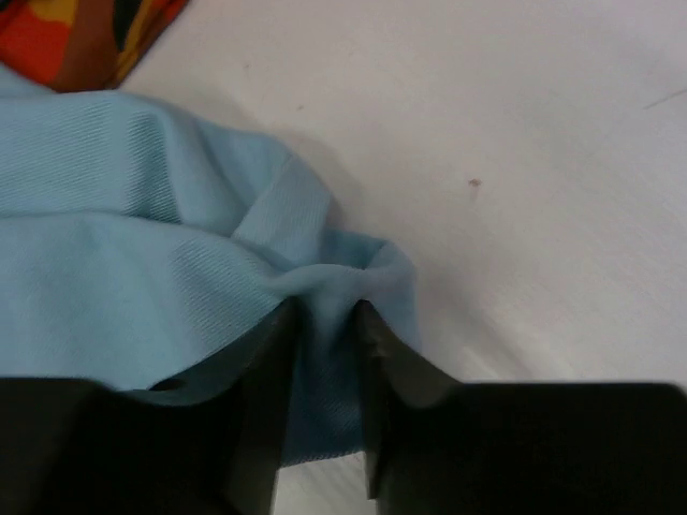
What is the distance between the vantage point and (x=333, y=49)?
20.0 cm

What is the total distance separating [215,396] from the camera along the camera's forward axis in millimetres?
63

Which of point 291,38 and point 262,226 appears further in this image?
point 291,38

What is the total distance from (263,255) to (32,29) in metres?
0.155

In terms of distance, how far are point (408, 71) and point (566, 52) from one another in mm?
67

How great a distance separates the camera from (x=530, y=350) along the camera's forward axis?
0.563 ft

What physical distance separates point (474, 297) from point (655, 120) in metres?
0.103

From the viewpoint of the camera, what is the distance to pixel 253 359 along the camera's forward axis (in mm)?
90

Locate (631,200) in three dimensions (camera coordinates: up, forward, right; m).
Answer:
(0.026, 0.169, 0.117)

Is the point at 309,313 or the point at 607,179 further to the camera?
the point at 607,179

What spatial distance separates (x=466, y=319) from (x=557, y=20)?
0.136 meters

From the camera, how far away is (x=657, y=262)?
0.165 metres

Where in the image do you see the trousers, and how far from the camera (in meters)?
(128, 246), 0.166 meters

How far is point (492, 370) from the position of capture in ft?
0.571

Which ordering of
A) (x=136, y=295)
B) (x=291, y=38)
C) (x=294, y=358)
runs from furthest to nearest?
(x=291, y=38) > (x=136, y=295) > (x=294, y=358)

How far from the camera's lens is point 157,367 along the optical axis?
16.4cm

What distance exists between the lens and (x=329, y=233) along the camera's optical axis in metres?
0.176

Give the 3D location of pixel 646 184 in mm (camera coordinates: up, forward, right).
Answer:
(32, 168, 123)
